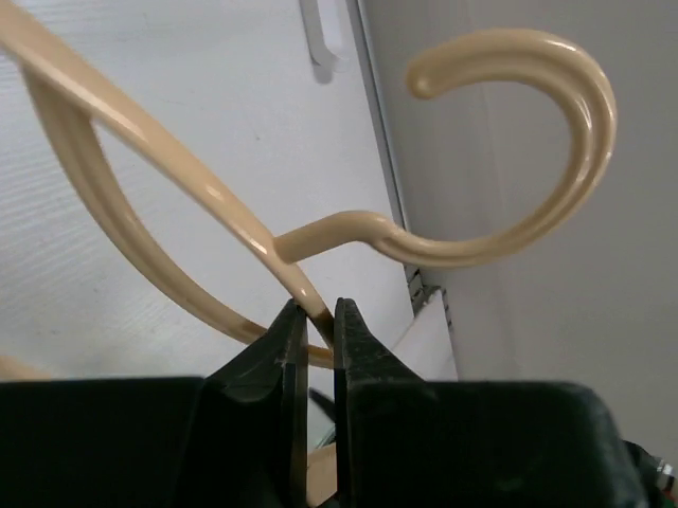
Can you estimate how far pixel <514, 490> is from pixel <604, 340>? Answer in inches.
24.6 in
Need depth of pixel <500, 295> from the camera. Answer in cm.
60.2 cm
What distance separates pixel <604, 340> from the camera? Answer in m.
0.546 m
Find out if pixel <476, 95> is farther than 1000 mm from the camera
No
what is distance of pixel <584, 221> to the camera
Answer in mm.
484 mm
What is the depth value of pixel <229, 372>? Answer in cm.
8.1 cm
